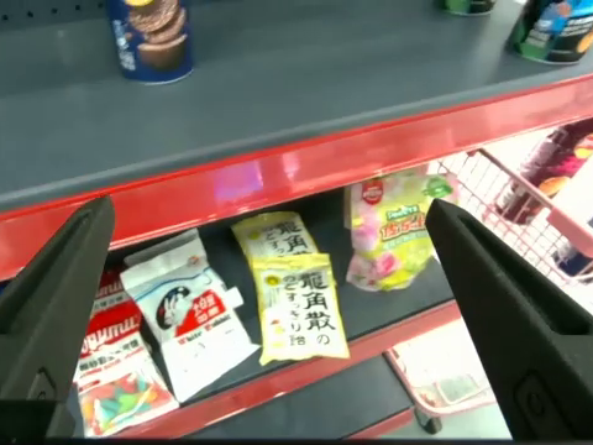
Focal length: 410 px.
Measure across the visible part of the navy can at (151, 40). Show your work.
Actual span ≈ 6.1 cm
Endpoints: (117, 43), (189, 37)
Span in the image = √((189 - 117)² + (43 - 37)²) = 72 px
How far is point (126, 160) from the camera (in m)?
0.268
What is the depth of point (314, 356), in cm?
60.5
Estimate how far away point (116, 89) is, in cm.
33.9
